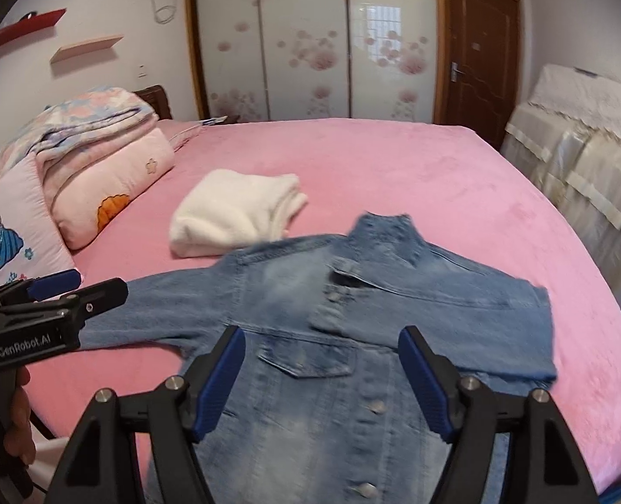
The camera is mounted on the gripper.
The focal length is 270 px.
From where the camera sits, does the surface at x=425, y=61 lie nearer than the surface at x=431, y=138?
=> no
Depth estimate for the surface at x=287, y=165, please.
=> 929 mm
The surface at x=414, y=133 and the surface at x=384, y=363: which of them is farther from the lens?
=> the surface at x=414, y=133
